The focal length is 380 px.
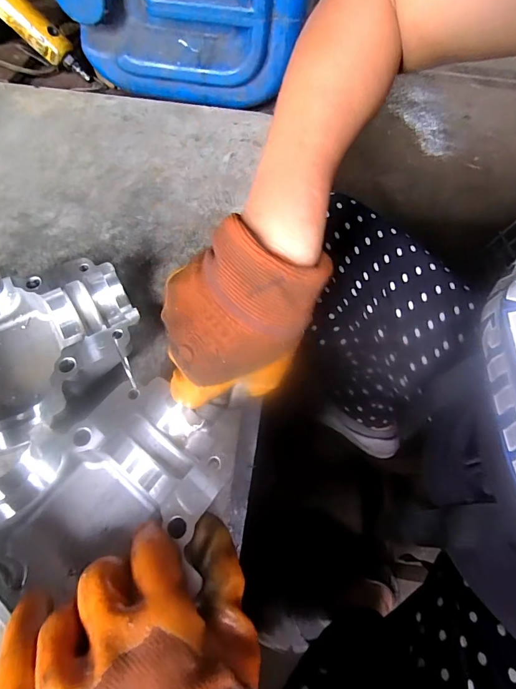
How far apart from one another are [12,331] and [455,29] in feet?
1.200

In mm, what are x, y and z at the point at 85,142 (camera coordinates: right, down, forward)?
(-206, -242, 411)

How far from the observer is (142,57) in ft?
1.388

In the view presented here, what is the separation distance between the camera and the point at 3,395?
27.7 centimetres

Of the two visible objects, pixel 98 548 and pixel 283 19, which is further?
pixel 283 19

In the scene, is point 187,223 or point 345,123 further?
point 187,223

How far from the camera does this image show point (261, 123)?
1.495ft

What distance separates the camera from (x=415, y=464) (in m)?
0.709

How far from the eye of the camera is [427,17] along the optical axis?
197 millimetres

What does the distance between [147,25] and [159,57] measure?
0.132 ft

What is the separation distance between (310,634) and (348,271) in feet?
1.739

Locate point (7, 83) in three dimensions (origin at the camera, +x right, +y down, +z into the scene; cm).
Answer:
(-33.7, -35.2, 44.8)

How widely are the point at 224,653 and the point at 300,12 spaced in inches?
21.20

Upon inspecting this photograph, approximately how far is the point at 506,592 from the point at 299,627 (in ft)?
1.275

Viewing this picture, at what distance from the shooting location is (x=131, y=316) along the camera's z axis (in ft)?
0.901

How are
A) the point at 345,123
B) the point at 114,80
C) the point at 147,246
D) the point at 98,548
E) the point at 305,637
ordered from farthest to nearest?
the point at 305,637 → the point at 114,80 → the point at 147,246 → the point at 98,548 → the point at 345,123

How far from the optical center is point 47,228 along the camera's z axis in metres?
0.355

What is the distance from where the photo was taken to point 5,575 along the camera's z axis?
0.219 metres

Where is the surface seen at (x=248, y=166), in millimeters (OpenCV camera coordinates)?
(-12, -211, 418)

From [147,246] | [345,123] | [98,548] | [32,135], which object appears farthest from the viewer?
[32,135]

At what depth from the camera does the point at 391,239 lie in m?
0.457

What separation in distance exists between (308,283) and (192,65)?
0.402 m

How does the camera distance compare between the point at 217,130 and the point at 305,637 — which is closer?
the point at 217,130
